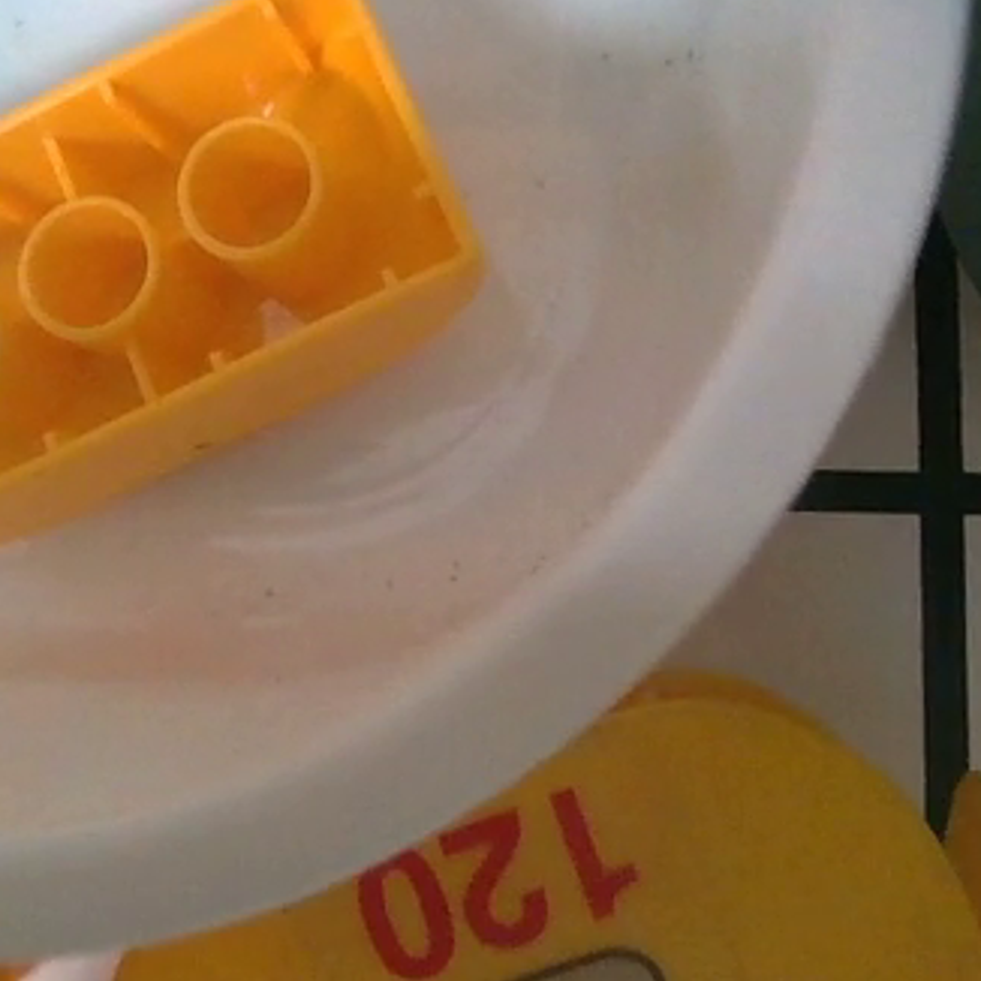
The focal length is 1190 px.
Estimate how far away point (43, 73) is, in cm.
13.2
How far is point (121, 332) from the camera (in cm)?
10.2
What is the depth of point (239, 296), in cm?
10.6
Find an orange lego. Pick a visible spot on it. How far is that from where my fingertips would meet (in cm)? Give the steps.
Where the fingertips would meet: pixel (473, 848), depth: about 9.3 cm
Orange lego: pixel (103, 308), depth: about 10.6 cm
Forward = object depth - fingertip depth = 10.6 - 9.3 = 1.3 cm
Right of the fingertips: about -3.3 cm
Down from the fingertips: about -4.3 cm
Total distance = sqrt(forward^2 + right^2 + down^2) = sqrt(1.3^2 + (-3.3)^2 + (-4.3)^2) = 5.6 cm
